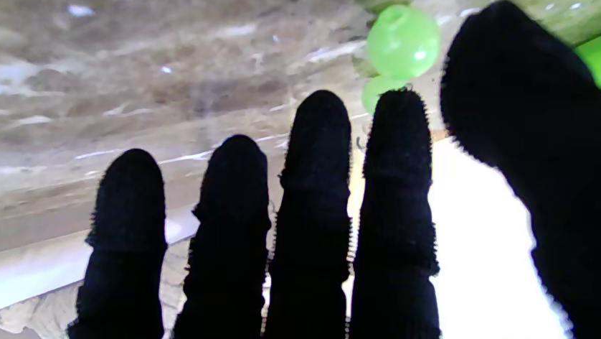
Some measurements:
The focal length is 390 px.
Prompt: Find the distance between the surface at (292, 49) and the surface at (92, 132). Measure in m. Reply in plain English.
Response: It comes to 0.087 metres.

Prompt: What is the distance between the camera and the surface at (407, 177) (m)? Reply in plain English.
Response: It's about 0.105 metres away.

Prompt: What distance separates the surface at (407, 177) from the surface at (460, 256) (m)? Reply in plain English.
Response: Estimated: 0.433 metres.

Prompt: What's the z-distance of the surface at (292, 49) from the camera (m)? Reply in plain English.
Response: Estimated at 0.121 metres.

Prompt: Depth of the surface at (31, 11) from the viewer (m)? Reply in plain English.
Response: 0.071 metres or so.

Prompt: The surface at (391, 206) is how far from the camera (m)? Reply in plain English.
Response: It's roughly 0.104 metres from the lens.

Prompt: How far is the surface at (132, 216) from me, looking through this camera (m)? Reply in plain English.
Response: Looks like 0.098 metres.

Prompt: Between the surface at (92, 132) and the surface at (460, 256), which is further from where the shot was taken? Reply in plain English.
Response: The surface at (460, 256) is the farther one.

